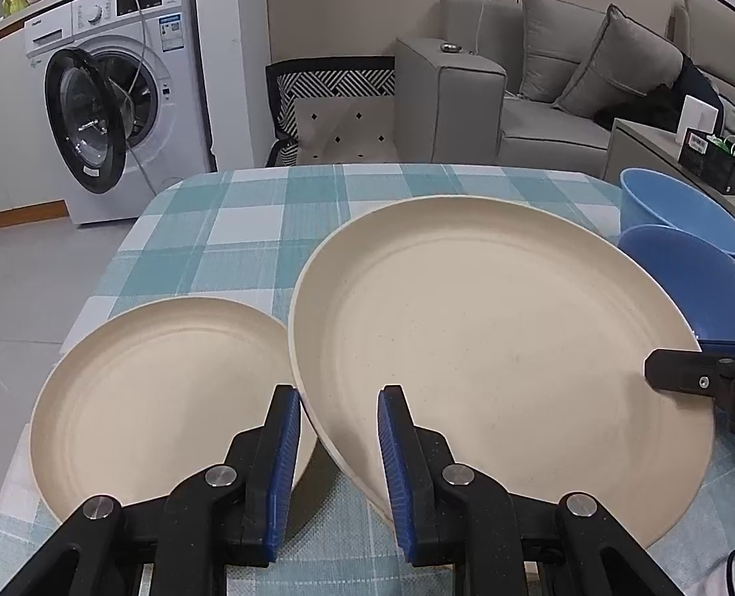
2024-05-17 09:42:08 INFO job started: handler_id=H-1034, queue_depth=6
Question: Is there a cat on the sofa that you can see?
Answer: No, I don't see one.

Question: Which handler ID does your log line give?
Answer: The handler ID in the log line is H-1034.

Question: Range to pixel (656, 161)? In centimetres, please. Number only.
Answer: 65.6

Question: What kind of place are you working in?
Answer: I'm in a home, at a table in a room with a sofa and a washing machine.

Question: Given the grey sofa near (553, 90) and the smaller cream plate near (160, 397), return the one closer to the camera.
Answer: smaller cream plate

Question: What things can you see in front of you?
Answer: I can see two cream plates, blue bowls, a checked tablecloth, a washing machine, a sofa with cushions and some black gripper parts.

